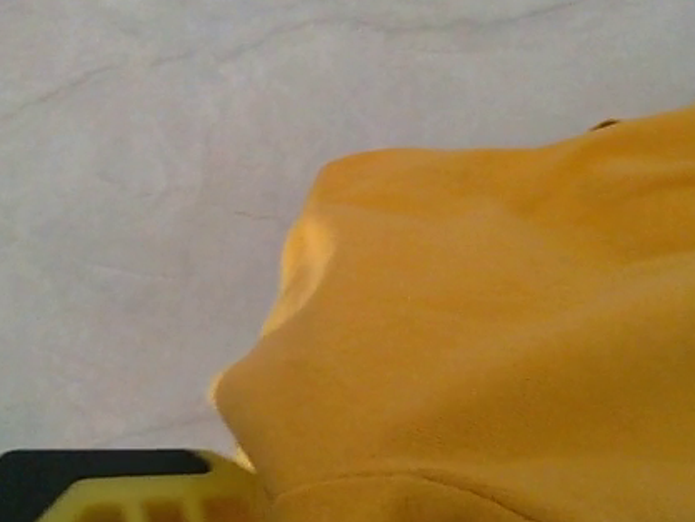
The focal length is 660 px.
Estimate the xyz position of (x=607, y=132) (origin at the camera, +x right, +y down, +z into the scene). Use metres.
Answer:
(0.097, -0.048, 0.254)

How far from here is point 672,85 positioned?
29.7cm

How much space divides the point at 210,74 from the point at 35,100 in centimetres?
14.9

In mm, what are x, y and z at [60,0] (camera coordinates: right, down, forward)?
(-209, -189, 478)

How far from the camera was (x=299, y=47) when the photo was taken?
0.38 meters

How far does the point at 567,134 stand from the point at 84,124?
11.96 inches

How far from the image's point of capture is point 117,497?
10.4 cm

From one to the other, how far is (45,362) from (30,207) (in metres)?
0.11

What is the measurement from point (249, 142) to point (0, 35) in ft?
0.86

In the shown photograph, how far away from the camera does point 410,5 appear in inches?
14.18

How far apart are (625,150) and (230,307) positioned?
0.20 meters

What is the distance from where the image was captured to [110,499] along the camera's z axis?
0.10m

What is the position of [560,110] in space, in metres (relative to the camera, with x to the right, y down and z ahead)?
(0.098, -0.069, 0.313)

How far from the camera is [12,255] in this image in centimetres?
42.5

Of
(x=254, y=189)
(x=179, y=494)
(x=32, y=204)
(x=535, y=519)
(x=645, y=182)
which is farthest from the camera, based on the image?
(x=32, y=204)

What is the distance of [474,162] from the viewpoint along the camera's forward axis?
0.27 meters

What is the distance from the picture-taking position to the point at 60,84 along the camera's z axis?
45.2 cm

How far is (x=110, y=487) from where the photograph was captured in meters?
0.10

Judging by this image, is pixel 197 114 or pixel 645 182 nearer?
pixel 645 182

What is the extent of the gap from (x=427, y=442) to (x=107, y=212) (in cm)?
35.8

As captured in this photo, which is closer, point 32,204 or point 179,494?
point 179,494

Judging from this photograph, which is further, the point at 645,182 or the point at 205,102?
the point at 205,102

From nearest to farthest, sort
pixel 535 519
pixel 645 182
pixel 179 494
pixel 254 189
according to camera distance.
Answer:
pixel 535 519
pixel 179 494
pixel 645 182
pixel 254 189
